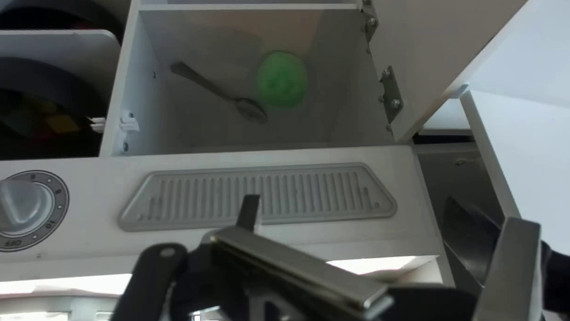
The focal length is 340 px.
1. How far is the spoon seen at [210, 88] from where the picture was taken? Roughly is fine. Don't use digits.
Forty-five centimetres
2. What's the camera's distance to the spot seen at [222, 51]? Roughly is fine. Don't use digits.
Forty centimetres
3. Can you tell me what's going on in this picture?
A gripper is held in front of a white kitchen unit with an open compartment holding a spoon and a round green object, next to a panel with a vent and a dial.
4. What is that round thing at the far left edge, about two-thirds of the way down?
It's a grey control knob with a dark, numbered ring around it.
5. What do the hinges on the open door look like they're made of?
Grey metal
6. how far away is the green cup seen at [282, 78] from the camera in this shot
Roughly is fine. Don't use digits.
Thirty-nine centimetres
